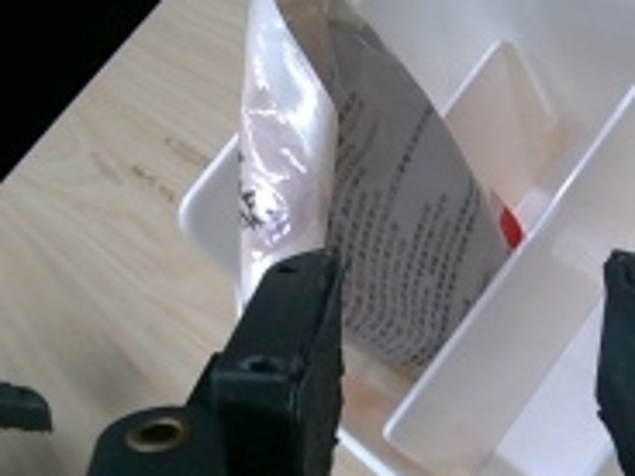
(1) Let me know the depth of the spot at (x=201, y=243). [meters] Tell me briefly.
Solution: I'd say 0.242 m.
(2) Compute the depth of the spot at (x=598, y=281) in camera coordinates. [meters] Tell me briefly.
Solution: It's roughly 0.235 m from the lens.
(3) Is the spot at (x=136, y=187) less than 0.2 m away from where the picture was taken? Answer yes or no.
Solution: No.
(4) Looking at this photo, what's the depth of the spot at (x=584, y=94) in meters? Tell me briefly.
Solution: Estimated at 0.242 m.
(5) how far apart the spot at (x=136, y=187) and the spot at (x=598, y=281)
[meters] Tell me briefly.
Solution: 0.272 m
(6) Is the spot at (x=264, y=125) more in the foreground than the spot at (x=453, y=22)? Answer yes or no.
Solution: Yes.
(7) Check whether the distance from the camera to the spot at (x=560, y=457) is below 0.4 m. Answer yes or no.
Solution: Yes.
